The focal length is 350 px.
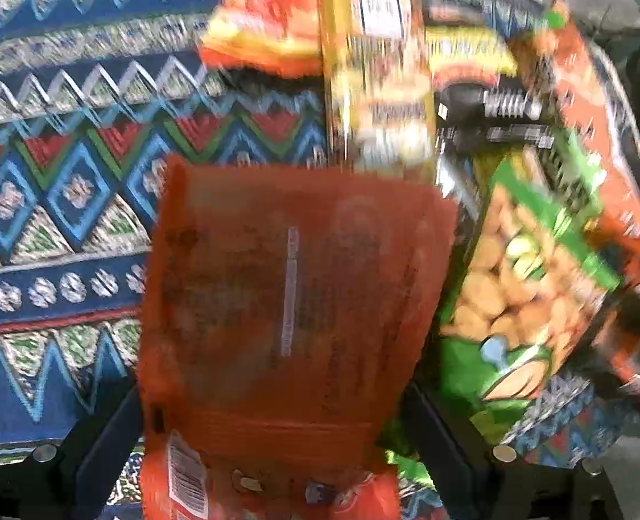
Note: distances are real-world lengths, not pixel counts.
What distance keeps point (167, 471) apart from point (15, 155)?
0.16m

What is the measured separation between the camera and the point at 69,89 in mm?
125

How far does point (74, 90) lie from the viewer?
12.6 cm

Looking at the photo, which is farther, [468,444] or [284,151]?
[284,151]

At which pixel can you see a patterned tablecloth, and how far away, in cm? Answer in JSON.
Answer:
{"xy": [60, 219], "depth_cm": 11.9}

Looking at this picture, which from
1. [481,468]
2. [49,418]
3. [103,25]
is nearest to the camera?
[481,468]

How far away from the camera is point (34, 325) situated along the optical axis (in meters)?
0.11

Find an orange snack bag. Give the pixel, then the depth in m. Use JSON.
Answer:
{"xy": [293, 333], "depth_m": 0.104}

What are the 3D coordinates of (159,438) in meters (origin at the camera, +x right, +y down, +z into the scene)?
(-0.057, 0.064, 0.104)

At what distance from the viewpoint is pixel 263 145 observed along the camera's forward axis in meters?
0.16

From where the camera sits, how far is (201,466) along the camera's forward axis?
109mm

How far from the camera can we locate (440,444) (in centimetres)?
8.0

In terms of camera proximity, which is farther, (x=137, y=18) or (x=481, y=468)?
(x=137, y=18)

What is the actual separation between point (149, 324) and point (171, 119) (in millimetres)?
100

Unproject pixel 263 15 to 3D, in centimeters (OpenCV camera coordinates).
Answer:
(-2.1, -11.2, 12.9)

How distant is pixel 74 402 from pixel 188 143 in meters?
0.13

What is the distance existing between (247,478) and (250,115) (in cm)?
16.4

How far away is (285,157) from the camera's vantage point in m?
0.17

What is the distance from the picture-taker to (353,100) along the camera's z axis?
0.12m
